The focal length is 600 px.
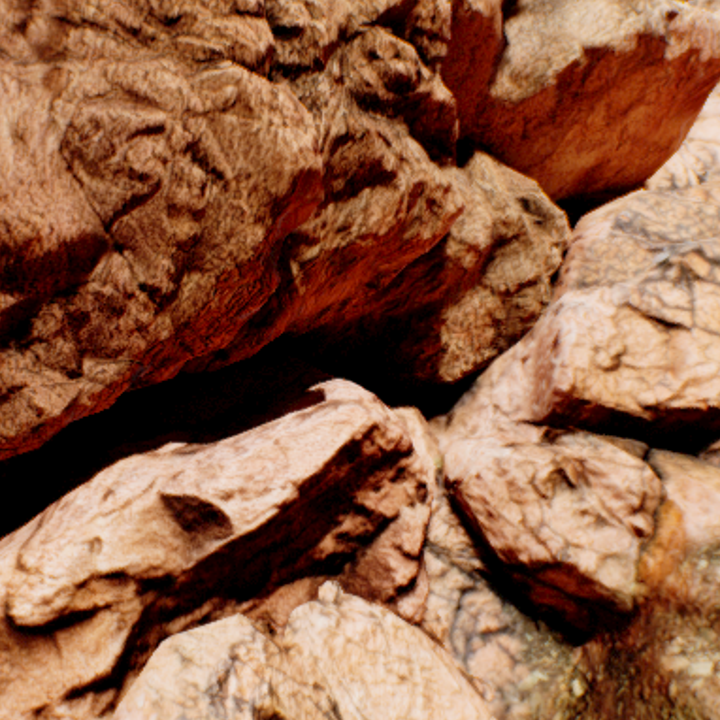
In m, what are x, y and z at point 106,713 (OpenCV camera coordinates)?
(-4.06, 5.65, 9.06)

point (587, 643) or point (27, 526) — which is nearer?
point (27, 526)

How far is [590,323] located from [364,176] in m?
5.90

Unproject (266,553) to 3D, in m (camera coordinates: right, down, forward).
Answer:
(-1.84, 3.69, 11.36)

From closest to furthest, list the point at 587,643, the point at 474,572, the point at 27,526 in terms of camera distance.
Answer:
the point at 27,526 < the point at 587,643 < the point at 474,572

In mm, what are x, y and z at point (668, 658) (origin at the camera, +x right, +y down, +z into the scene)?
(4982, 4963, 10951)

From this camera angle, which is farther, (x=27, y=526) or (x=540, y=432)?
(x=540, y=432)

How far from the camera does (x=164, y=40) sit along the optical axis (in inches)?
349

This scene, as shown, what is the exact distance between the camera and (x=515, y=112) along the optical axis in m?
15.5

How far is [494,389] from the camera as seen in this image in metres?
16.2

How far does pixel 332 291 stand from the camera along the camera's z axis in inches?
500

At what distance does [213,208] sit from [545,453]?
868 cm

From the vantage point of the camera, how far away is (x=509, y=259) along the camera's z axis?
16.0 m

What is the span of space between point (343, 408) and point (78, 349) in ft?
17.1

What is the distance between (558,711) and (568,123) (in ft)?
44.4

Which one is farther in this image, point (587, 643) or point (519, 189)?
point (519, 189)

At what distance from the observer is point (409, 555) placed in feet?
43.5

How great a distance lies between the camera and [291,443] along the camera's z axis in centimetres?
1090

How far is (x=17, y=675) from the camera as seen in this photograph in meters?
8.30

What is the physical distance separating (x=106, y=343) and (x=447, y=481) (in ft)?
29.2

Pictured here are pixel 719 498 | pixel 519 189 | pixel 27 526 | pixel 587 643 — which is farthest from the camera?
pixel 519 189

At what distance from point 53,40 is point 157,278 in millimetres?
3895

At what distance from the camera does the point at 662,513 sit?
12360 millimetres
